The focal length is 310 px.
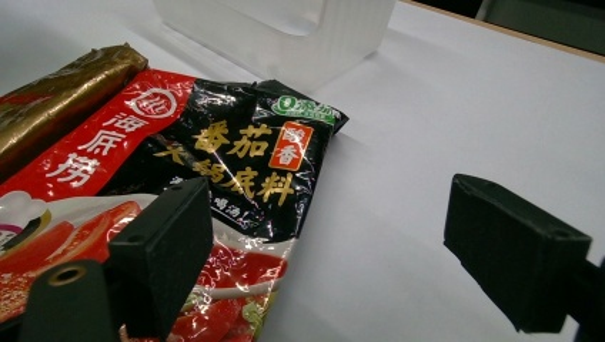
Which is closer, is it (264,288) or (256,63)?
(264,288)

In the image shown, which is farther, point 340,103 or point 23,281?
point 340,103

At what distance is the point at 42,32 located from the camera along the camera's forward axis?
0.310 meters

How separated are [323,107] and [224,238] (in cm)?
10.1

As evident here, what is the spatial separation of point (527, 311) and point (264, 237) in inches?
3.88

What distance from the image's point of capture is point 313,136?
0.176 m

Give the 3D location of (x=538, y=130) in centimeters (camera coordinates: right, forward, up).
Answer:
(18.4, 23.9, 3.1)

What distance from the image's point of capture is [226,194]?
15.6 centimetres

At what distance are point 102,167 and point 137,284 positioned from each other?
0.381 ft

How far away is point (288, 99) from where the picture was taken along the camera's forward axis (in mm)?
197

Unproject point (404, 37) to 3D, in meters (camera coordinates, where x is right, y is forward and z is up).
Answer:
(0.111, 0.335, 0.145)

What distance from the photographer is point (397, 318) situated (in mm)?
141

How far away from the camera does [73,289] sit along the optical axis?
53 mm

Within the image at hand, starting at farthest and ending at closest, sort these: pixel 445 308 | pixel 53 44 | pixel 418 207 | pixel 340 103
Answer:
pixel 53 44 → pixel 340 103 → pixel 418 207 → pixel 445 308

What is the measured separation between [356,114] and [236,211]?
0.437ft

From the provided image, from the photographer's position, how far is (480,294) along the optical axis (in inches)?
5.93

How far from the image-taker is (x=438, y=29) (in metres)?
0.353

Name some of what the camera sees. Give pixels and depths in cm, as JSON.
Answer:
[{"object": "red-and-black bag", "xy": [236, 163], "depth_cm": 17.1}]
